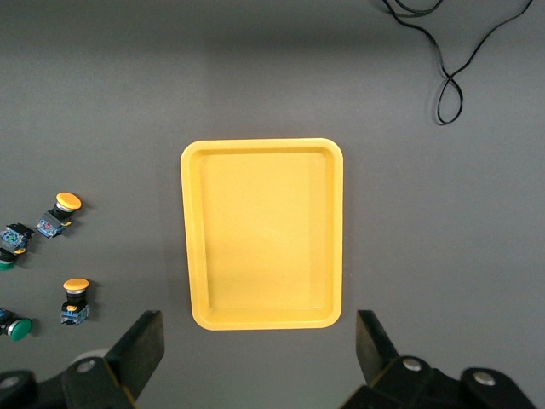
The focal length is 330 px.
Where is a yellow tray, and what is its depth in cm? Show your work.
Location: (261, 233)
Edge pixels: (261, 139), (265, 329)
Apparent size = √((265 - 261)² + (329 - 139)²) = 190 px
Physical size ≈ 33.4 cm
Distance from the camera = focal length × physical size / apparent size = 330 × 33.4 / 190 = 58.0 cm
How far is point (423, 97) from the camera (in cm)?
54.5
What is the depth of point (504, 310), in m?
0.61
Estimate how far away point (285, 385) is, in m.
0.64
